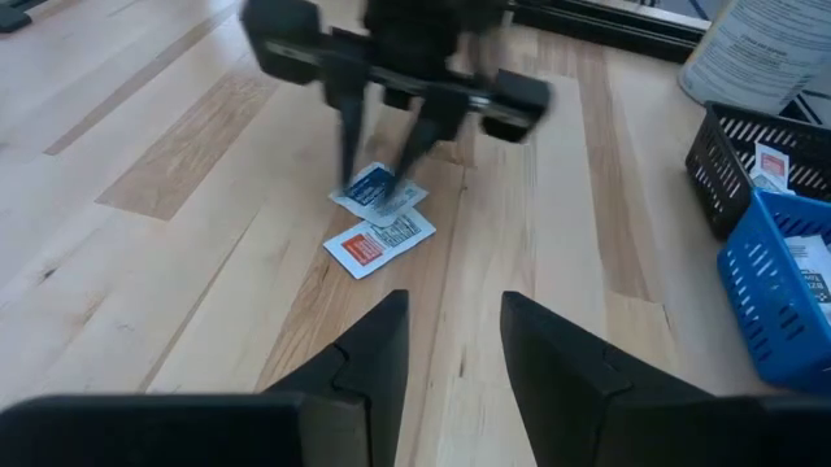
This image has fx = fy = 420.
> Tool tip moves 8 inches along its heading. Still short of the orange-marked packet seen at (379, 240) afterwards? Yes or no?
No
> In which lateral direction, left or right, does the blue-marked packet seen at (377, 190) sit relative to the gripper?
Left
> Is the gripper's aim off the orange-marked packet seen at (379, 240) by no more than 1 inch? Yes or no?
No
> Distance from the jaw tips to the blue-marked packet seen at (377, 190) along the approach axis? Roughly is fine. Spell it out.
Seven inches
